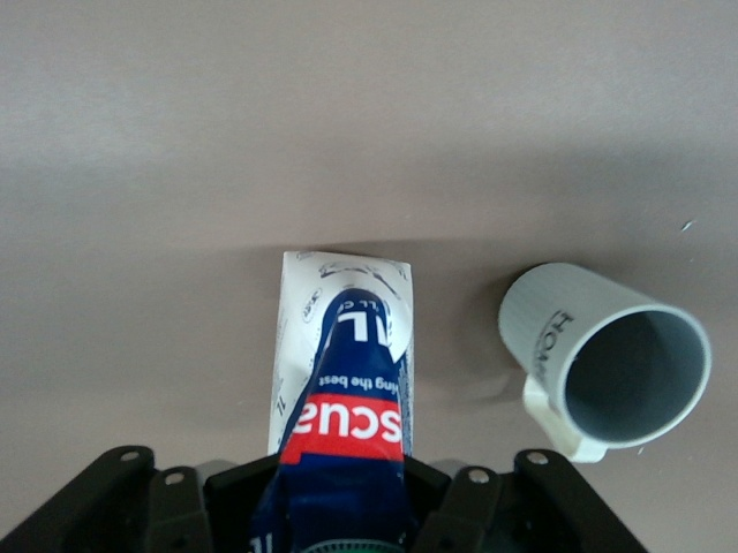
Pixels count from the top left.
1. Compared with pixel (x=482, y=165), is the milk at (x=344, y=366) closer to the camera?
yes
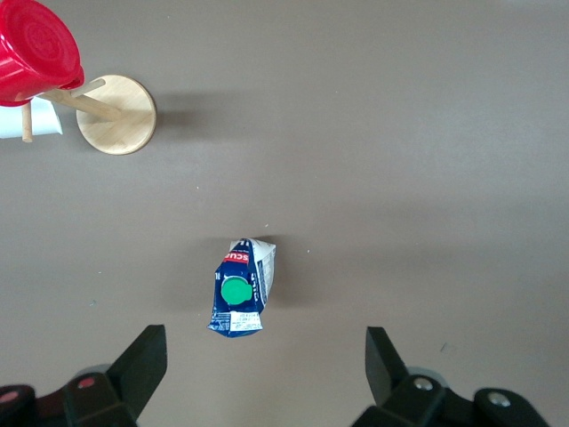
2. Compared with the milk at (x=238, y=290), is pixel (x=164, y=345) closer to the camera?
yes
